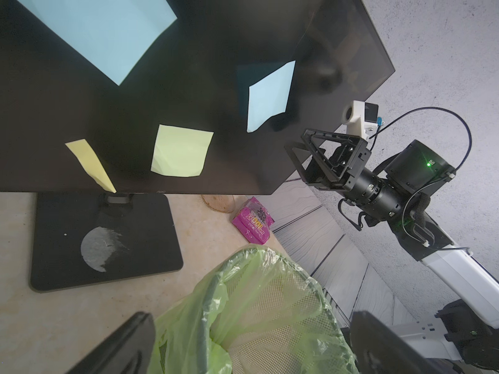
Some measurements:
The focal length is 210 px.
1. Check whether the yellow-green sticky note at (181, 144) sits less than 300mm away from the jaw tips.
yep
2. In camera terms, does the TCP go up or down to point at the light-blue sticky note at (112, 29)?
up
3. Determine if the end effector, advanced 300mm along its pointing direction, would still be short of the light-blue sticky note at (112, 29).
nope
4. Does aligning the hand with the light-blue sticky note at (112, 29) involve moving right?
nope
